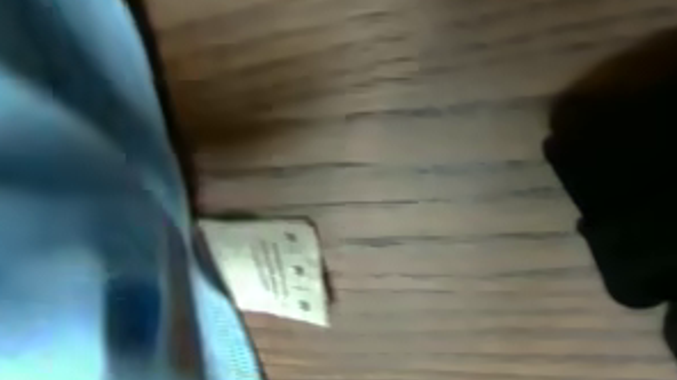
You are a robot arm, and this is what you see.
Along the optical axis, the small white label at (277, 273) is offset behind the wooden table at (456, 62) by 3.8 cm.
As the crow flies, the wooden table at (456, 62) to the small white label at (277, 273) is 6.3 cm.
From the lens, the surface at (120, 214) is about 15.9 cm away.
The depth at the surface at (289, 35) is 12.7 cm.
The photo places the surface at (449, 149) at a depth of 13.3 cm.
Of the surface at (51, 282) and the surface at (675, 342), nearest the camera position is the surface at (675, 342).
